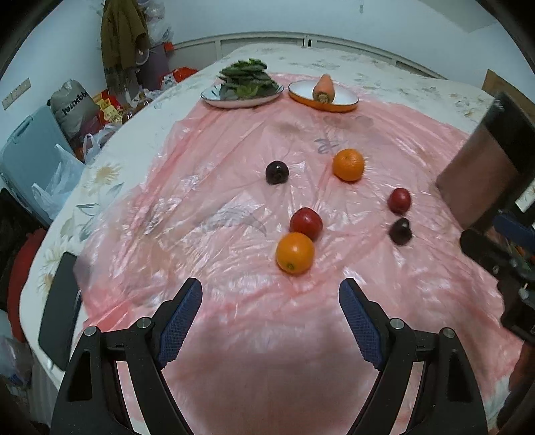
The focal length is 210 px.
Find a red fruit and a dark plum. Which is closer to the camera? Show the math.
Red fruit: pixel (306, 223), depth ≈ 19.9 cm
Dark plum: pixel (277, 172), depth ≈ 23.9 cm
Comparison: 19.9 < 23.9
Closer to the camera: red fruit
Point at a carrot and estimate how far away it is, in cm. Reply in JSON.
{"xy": [323, 95], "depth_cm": 34.9}
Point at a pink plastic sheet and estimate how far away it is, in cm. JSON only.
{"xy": [207, 187], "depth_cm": 23.4}
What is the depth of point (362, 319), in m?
0.078
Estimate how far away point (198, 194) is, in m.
0.228
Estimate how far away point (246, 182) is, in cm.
24.3
